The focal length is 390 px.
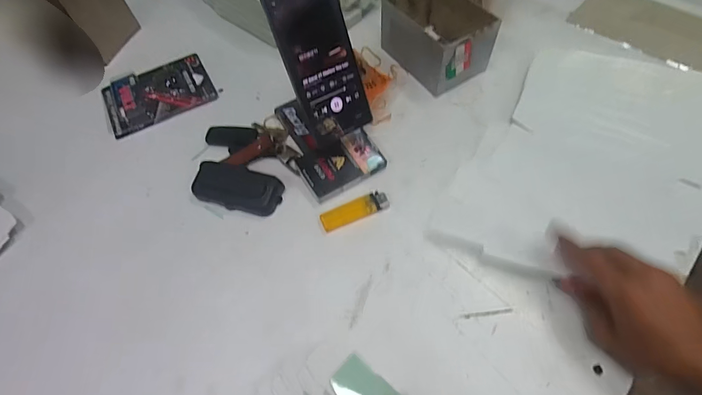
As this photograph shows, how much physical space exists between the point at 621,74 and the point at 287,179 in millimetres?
463

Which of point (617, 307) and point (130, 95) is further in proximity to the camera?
point (130, 95)

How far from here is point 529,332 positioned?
0.373 m

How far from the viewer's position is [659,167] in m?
0.448

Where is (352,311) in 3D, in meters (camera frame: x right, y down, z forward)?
(0.002, 0.117, 0.393)

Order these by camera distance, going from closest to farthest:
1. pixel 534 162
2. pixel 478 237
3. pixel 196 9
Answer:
pixel 478 237
pixel 534 162
pixel 196 9

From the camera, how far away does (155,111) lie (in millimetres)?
553

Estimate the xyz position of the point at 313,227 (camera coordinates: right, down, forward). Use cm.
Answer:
(-4.4, 3.5, 44.6)

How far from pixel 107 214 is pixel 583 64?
63.8 cm

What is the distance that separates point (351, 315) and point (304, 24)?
11.54 inches

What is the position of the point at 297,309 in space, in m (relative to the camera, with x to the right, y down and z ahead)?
(-0.054, 0.114, 0.394)

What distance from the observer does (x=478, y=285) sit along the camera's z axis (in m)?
0.399

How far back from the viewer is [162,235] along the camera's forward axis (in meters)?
0.443

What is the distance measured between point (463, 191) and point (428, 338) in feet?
0.565

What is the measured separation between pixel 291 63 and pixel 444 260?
0.259m

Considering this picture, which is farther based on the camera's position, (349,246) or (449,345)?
(349,246)

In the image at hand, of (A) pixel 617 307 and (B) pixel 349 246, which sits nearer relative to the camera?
(A) pixel 617 307

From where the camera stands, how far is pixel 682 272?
397 mm

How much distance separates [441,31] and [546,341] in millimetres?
463

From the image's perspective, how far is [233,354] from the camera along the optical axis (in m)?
0.370

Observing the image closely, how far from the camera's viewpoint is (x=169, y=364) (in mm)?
370

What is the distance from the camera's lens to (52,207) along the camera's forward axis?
0.457 metres

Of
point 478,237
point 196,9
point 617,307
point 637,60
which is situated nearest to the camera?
point 617,307
